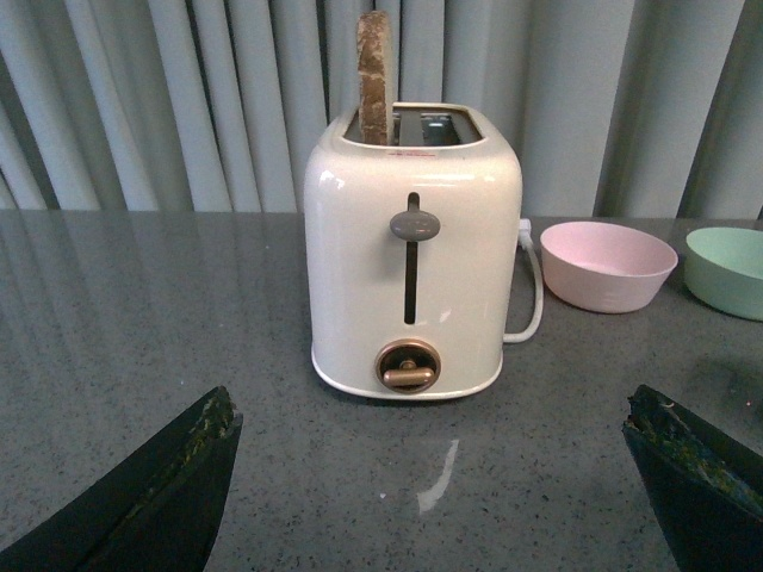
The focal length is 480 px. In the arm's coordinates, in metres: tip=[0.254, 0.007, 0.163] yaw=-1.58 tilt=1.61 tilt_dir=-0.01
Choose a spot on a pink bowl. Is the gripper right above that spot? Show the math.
Pink bowl: at (624, 283)
Where the gripper would land: below the image
Gap right in the image ≈ 0.192 m
Gap up in the image ≈ 0.265 m
Image right, in the arm's axes = (cos(yaw), sin(yaw)) = (cos(-1.58), sin(-1.58)) = (-0.009, -1.000)
Image up, in the arm's axes = (-sin(yaw), cos(yaw)) = (1.000, -0.009)
Move = gap right × image right + gap up × image up = 0.192 × (-0.009, -1.000) + 0.265 × (1.000, -0.009) = (0.263, -0.194) m
Target = tip + move = (0.254, 0.007) + (0.263, -0.194) = (0.517, -0.187) m
Length of the move = √(0.263² + (-0.194)²) = 0.327 m
Lined up (within 0.02 m)? 0.327 ≥ 0.02, so no
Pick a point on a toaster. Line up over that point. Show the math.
Toaster: at (411, 219)
Where the gripper would land: below the image
Gap right in the image ≈ 0.006 m
Gap up in the image ≈ 0.132 m
Image right, in the arm's axes = (cos(yaw), sin(yaw)) = (cos(-1.58), sin(-1.58)) = (-0.009, -1.000)
Image up, in the arm's axes = (-sin(yaw), cos(yaw)) = (1.000, -0.009)
Move = gap right × image right + gap up × image up = 0.006 × (-0.009, -1.000) + 0.132 × (1.000, -0.009) = (0.132, -0.007) m
Target = tip + move = (0.254, 0.007) + (0.132, -0.007) = (0.386, 0.000) m
Length of the move = √(0.132² + (-0.007)²) = 0.132 m
Lined up before the move (within 0.02 m)? 0.132 ≥ 0.02, so no
